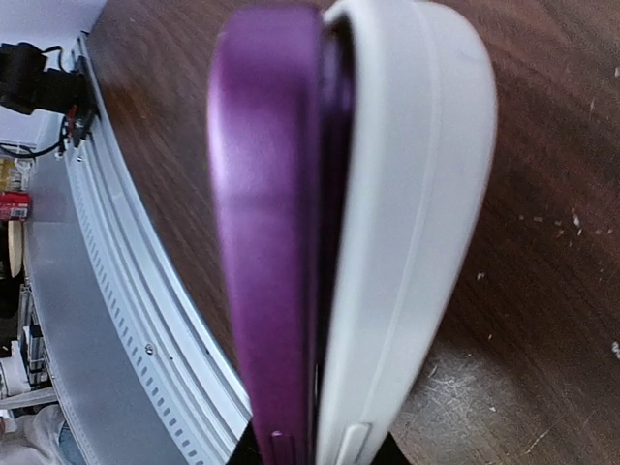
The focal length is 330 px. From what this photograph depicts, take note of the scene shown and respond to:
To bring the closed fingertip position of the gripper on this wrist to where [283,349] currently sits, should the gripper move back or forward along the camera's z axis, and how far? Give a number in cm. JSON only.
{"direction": "back", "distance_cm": 5.3}

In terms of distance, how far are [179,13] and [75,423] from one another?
669mm

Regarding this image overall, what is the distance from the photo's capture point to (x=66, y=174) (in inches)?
15.20

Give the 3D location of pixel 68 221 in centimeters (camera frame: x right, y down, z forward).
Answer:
(-34.5, -1.3, 37.1)

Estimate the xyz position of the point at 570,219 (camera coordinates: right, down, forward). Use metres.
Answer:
(0.107, -0.005, 0.109)

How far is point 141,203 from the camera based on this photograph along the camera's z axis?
0.26 metres

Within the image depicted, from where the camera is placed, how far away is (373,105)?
3.1 cm

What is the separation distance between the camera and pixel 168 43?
25.9cm

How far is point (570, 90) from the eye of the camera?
0.11m

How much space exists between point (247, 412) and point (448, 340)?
0.14 meters

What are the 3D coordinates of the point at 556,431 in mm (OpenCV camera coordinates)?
(113, 94, 104)

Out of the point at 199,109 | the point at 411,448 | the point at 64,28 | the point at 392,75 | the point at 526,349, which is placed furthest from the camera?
the point at 64,28

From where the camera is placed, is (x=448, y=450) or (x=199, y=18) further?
(x=199, y=18)

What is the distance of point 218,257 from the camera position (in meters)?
0.21

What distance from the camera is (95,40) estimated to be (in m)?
0.39

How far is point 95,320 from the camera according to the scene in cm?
31.8

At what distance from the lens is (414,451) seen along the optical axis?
0.14 metres

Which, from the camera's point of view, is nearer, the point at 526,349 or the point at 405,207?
the point at 405,207

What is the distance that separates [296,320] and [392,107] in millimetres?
26

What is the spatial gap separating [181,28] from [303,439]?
1.066 ft

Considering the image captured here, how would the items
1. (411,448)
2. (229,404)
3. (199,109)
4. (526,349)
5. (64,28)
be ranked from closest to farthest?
(526,349)
(411,448)
(229,404)
(199,109)
(64,28)

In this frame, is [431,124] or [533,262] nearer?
[431,124]

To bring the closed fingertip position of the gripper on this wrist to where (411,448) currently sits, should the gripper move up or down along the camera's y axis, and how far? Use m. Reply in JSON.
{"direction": "down", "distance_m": 0.058}

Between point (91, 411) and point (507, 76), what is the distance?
0.58 m

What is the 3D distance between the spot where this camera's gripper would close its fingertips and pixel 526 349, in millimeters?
94

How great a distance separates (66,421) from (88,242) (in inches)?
18.46

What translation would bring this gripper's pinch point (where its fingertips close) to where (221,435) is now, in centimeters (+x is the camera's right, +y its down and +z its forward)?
(-7.2, 10.1, 11.7)
